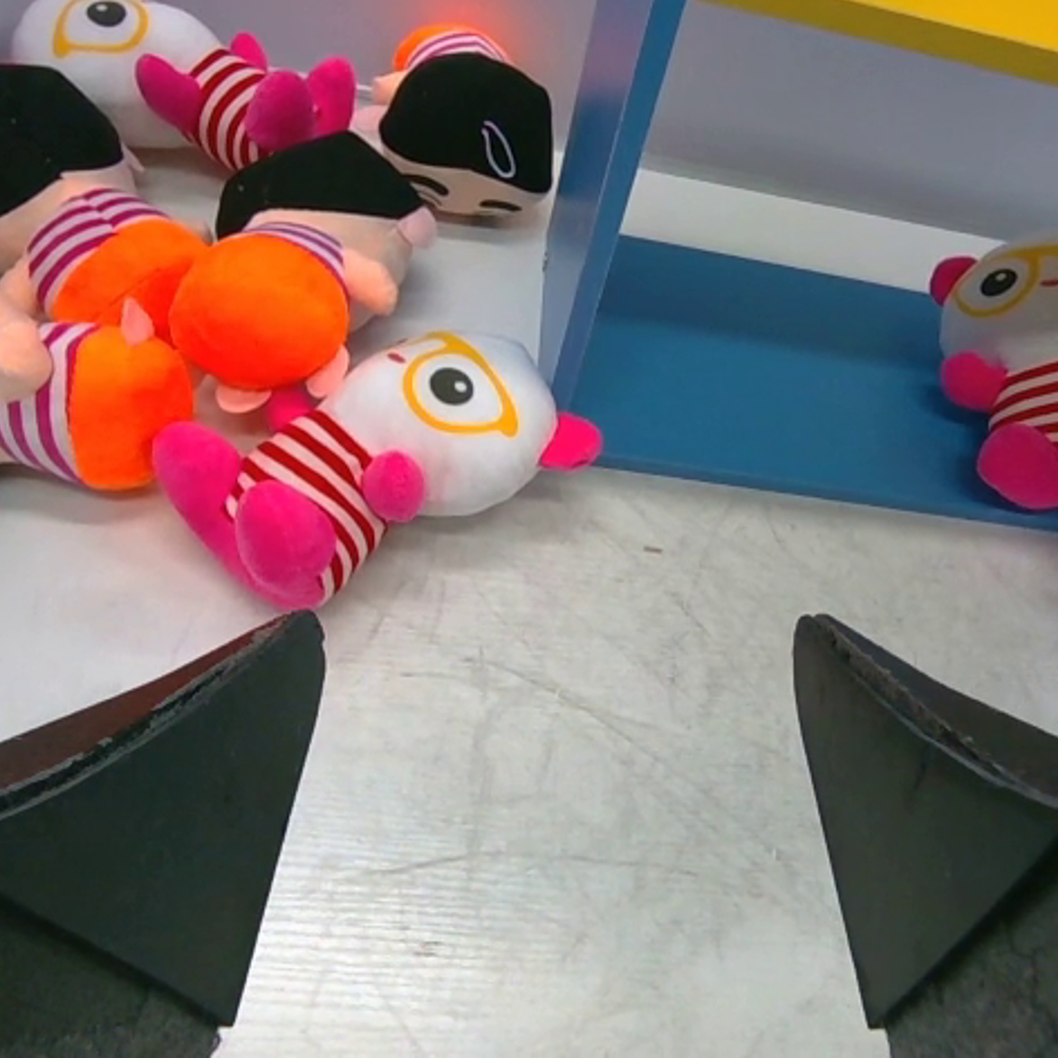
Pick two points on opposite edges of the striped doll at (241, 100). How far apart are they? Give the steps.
Physical span ≈ 12.0 cm
Edges: (161, 118), (352, 77)
Span in pixels = √((352 − 161)² + (118 − 77)²) = 195 px
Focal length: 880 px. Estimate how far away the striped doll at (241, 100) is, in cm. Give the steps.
Distance = focal length × physical span / span in pixels = 880 × 12.0 / 195 = 54.2 cm
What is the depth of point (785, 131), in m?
0.69
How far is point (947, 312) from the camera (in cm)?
57.9
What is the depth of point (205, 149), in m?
0.54
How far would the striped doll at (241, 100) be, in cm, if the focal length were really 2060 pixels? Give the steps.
Distance = focal length × physical span / span in pixels = 2060 × 12.0 / 195 = 126.8 cm
